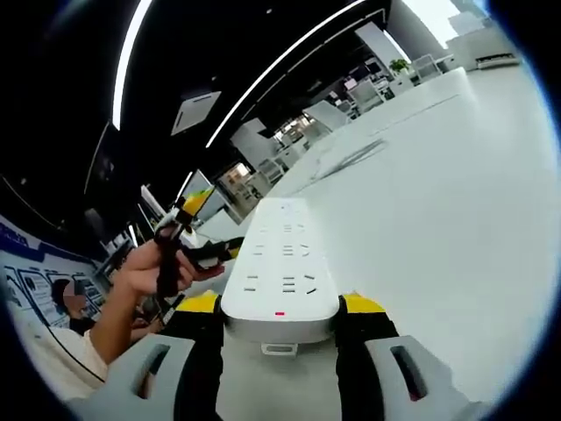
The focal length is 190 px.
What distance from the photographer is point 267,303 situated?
0.308 feet

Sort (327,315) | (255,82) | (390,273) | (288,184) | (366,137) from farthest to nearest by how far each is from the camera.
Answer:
(255,82)
(288,184)
(366,137)
(390,273)
(327,315)

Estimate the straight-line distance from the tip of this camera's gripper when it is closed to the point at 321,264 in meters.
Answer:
0.026

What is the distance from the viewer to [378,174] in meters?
0.243

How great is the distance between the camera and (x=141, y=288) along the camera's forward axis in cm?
19.6

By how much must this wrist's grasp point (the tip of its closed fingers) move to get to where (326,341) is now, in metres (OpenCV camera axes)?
(0.020, 0.030, -0.029)

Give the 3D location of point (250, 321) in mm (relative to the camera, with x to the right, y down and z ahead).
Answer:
(-15, 55, 82)

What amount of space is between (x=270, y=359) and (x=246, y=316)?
2.62 inches

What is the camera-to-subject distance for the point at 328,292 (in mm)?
101

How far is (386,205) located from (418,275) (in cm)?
10.1

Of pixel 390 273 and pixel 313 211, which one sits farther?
pixel 313 211

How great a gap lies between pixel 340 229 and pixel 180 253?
23.2 cm

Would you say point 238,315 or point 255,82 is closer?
point 238,315

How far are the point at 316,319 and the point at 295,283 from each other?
0.031 metres

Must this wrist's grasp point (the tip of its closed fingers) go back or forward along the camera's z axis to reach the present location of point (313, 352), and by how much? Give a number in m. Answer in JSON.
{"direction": "back", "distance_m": 0.031}

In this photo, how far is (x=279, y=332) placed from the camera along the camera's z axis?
3.29 inches

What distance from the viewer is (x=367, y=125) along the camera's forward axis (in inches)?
22.24

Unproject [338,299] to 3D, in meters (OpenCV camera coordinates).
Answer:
(0.034, 0.050, 0.095)

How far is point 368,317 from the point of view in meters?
0.072

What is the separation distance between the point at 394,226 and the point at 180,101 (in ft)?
10.829

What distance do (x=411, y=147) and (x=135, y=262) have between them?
46.4 cm

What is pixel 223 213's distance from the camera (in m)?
2.096

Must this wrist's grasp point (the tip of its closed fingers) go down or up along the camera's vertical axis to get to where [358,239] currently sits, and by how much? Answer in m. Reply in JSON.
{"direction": "up", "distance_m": 0.029}

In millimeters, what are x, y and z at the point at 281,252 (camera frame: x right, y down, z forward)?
(2, 31, 147)

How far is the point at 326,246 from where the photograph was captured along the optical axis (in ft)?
0.648

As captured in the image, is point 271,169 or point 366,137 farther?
point 271,169

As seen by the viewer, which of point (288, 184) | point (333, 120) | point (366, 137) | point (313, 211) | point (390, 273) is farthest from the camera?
point (333, 120)
